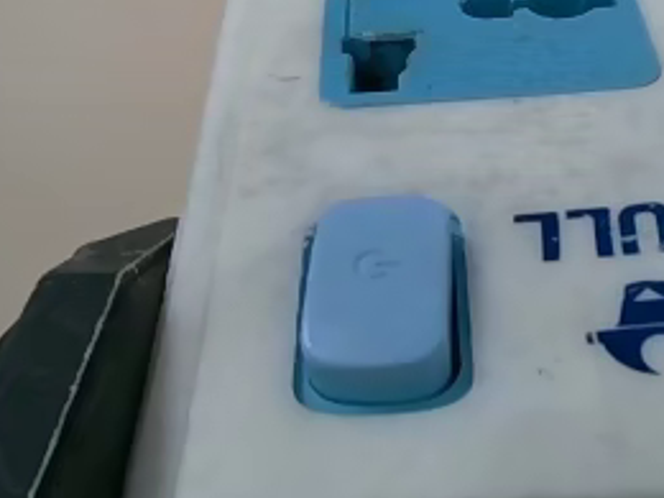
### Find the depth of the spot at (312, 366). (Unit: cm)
Roughly 6.9 centimeters from the viewpoint.

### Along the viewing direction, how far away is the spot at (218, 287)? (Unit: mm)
The spot at (218, 287) sits about 77 millimeters away.

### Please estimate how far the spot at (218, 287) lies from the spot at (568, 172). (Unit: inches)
It's about 1.1 inches.

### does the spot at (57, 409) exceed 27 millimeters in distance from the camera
yes

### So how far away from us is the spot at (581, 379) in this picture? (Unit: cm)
The depth is 6.8 centimeters.

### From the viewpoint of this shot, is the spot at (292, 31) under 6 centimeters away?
no

